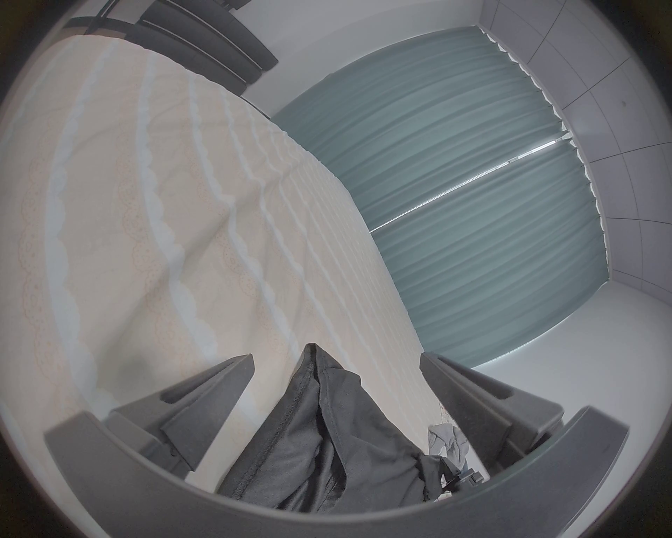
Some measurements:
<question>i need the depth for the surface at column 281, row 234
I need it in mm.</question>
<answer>243 mm.</answer>
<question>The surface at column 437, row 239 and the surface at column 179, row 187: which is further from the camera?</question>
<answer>The surface at column 437, row 239.</answer>
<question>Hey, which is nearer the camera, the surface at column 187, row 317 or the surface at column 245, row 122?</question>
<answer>The surface at column 187, row 317.</answer>
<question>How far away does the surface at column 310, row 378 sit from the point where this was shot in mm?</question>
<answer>161 mm.</answer>
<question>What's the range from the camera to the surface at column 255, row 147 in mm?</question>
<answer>273 mm.</answer>
